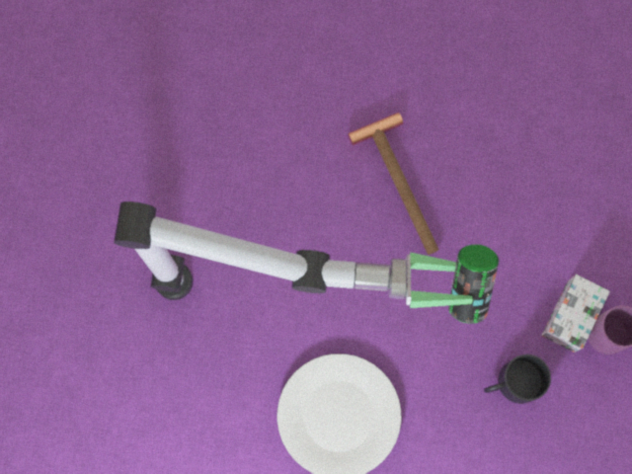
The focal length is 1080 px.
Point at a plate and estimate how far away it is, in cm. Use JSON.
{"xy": [339, 416], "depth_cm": 203.7}
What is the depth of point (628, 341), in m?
2.039
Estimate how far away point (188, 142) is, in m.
2.162
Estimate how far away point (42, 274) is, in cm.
210.6
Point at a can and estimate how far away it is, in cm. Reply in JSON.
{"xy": [474, 281], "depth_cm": 170.4}
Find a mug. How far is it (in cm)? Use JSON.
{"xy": [522, 379], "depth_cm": 205.0}
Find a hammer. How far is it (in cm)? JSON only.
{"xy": [396, 173], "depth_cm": 211.9}
